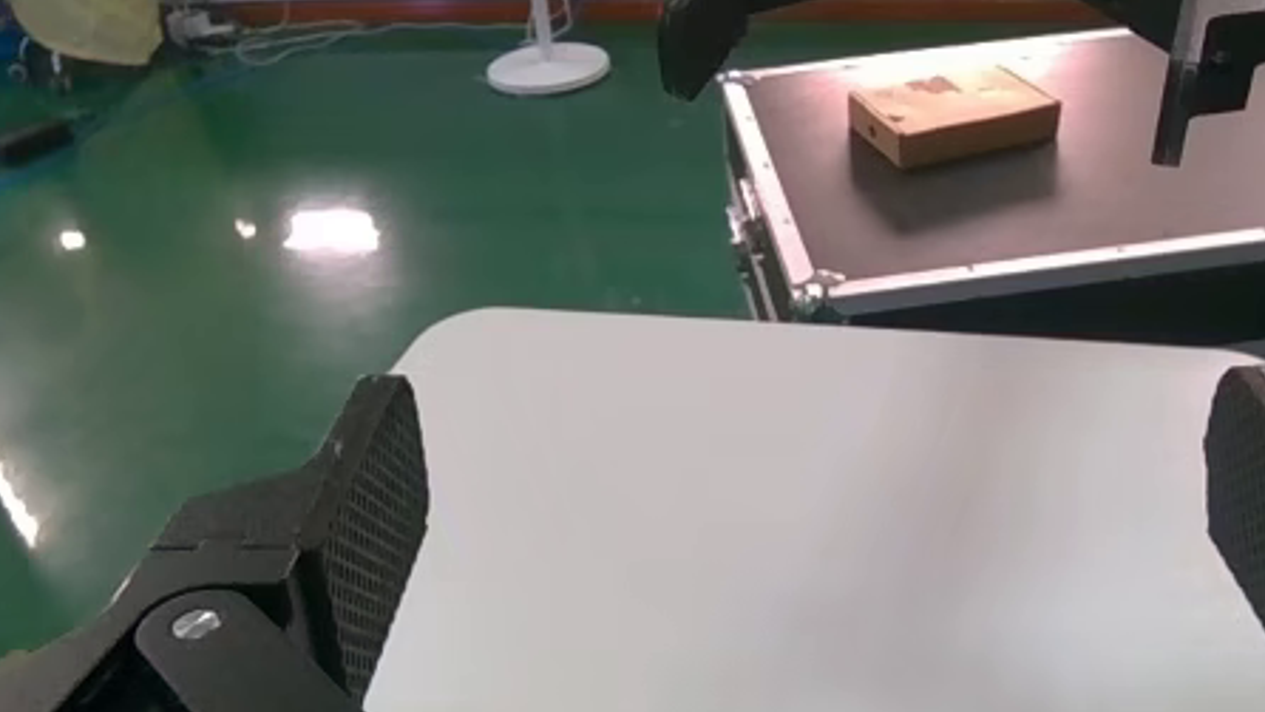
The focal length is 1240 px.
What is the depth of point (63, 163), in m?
2.992
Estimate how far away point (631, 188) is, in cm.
299.6
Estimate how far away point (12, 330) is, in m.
2.378
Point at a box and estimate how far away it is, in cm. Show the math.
Pixel: (928, 120)
Endpoints: (856, 132), (1055, 101)
Apparent size = √((1055 − 856)² + (132 − 101)²) = 201 px
Real size ≈ 27.5 cm
Depth = focal length × real size ÷ apparent size = 1240 × 27.5 ÷ 201 = 169.7 cm
